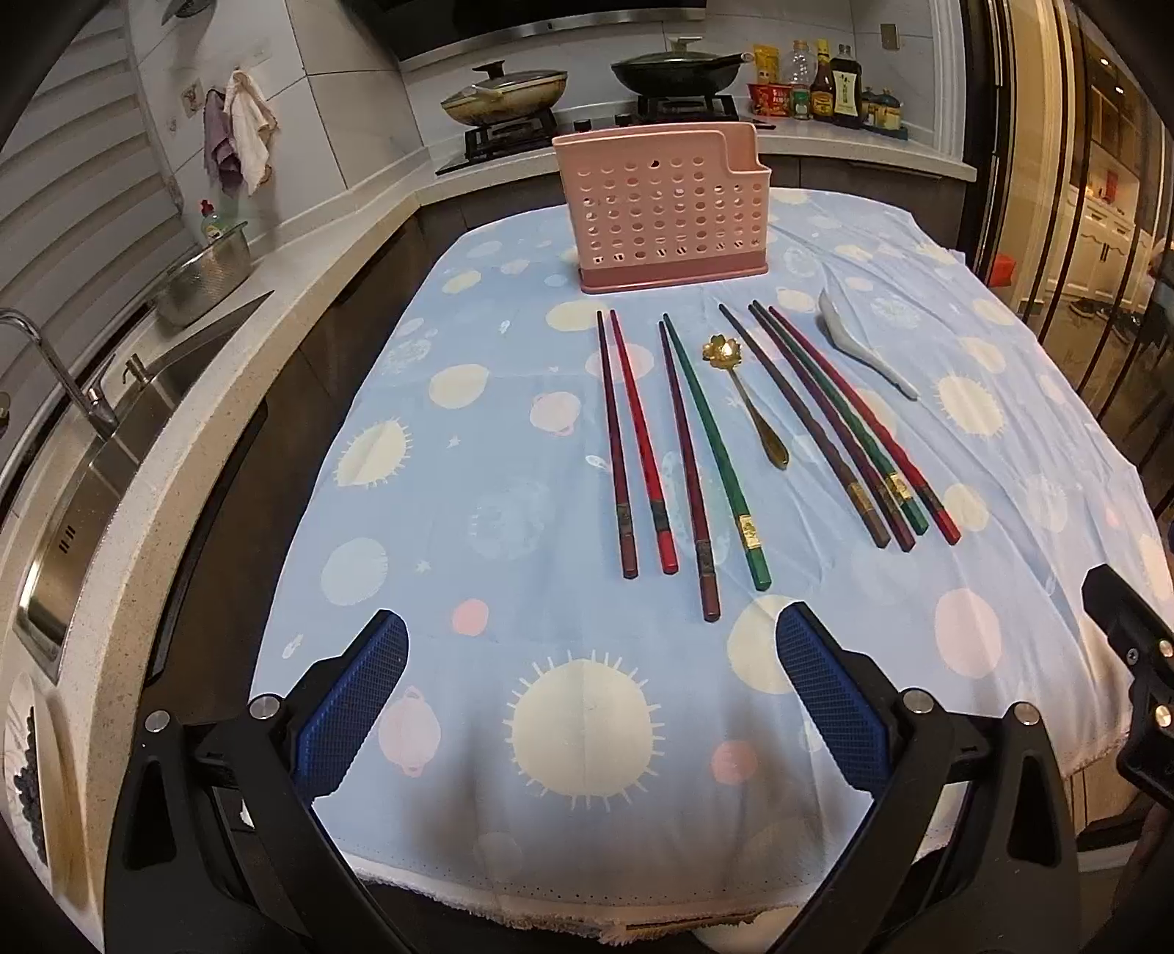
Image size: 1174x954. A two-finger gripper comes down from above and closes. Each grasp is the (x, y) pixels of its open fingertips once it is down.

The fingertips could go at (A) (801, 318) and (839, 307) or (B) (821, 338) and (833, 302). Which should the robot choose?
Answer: A

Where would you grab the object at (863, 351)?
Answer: [[792, 319], [869, 335]]

